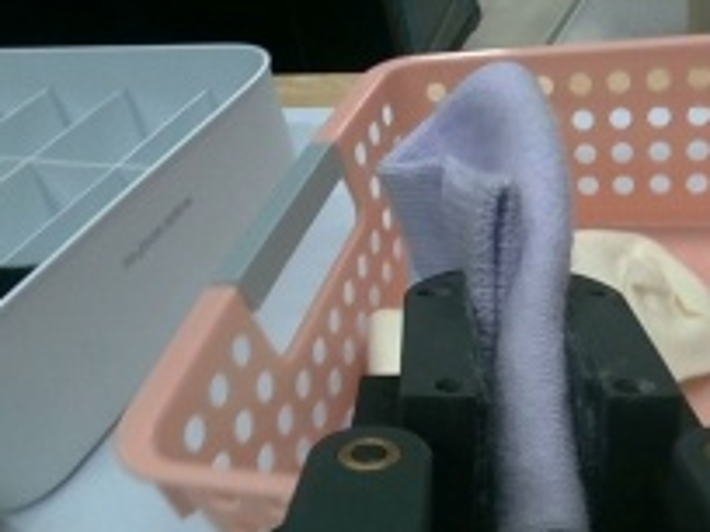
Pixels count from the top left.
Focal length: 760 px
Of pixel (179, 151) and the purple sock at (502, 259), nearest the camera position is the purple sock at (502, 259).
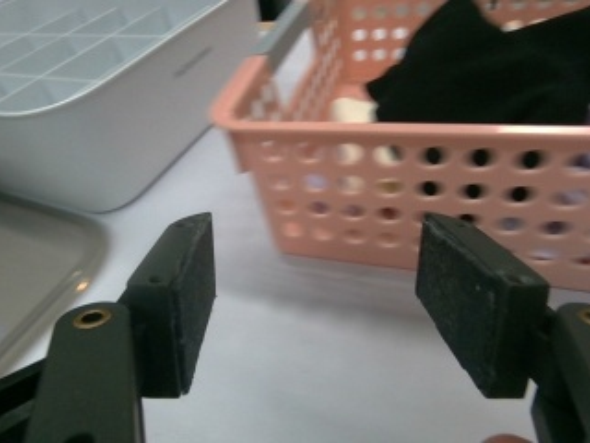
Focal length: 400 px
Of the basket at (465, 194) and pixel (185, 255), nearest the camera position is pixel (185, 255).
